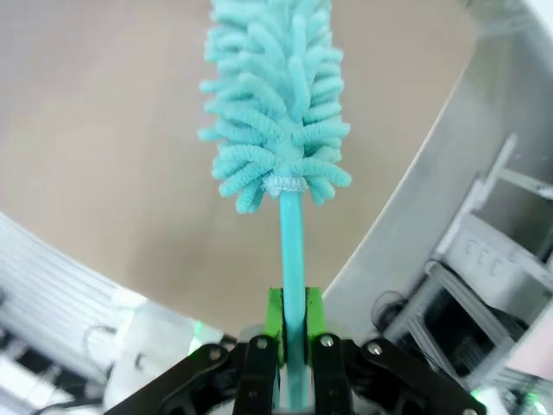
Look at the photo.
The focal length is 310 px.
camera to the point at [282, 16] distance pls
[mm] around 123mm
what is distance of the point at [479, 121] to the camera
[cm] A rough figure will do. around 118cm
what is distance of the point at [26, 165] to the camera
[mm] around 349mm
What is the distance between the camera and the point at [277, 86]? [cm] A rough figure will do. around 12cm
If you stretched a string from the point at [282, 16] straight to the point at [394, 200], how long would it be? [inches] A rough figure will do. around 50in
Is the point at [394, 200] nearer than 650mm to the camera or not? no
